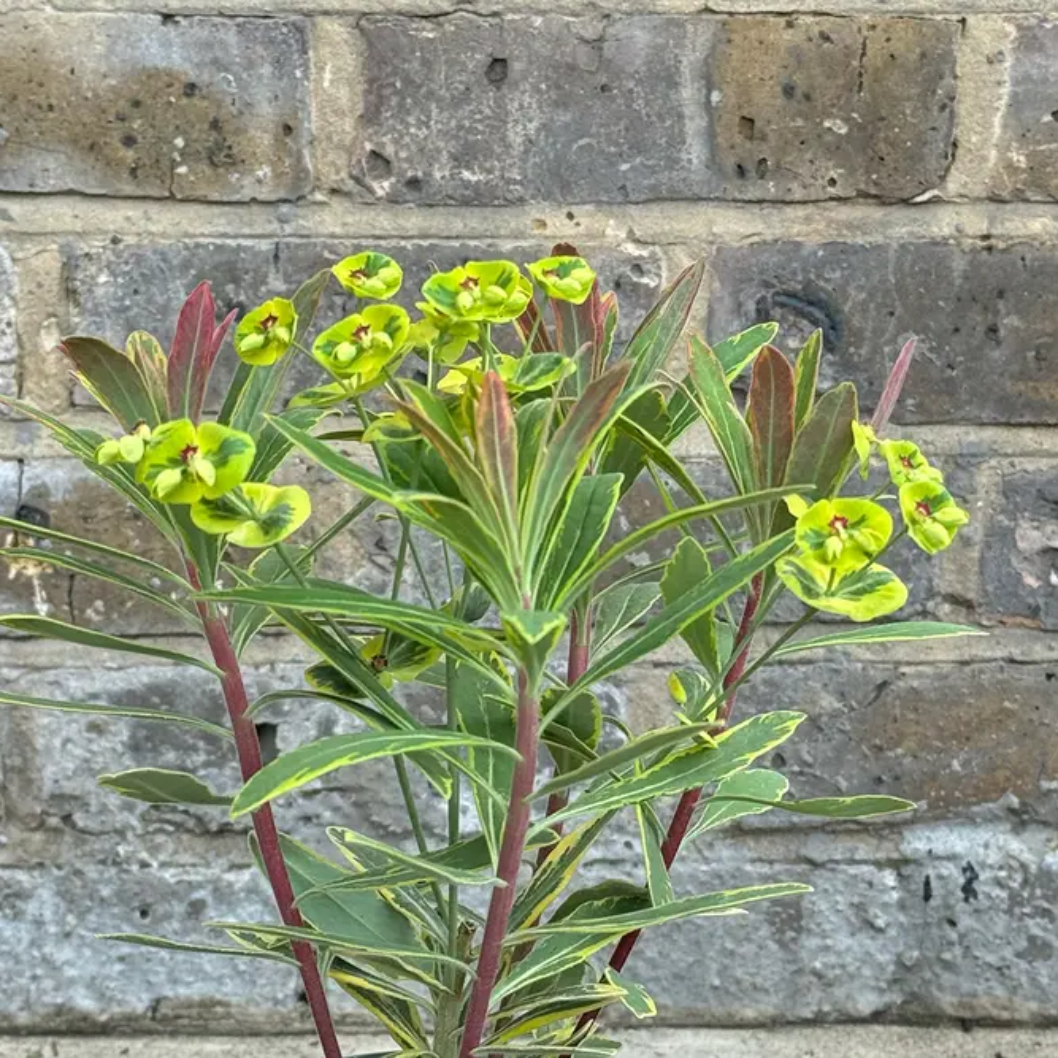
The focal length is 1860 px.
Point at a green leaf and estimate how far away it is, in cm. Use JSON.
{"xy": [660, 914], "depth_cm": 48.0}
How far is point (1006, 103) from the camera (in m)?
0.718
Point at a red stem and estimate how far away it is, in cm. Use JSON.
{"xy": [695, 793], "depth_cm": 52.3}
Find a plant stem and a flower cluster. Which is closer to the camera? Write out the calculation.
Plant stem: pixel (571, 679), depth ≈ 52.8 cm
Flower cluster: pixel (868, 535), depth ≈ 43.5 cm
Depths: 43.5 < 52.8
Answer: flower cluster
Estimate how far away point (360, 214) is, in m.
0.719
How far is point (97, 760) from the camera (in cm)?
74.0
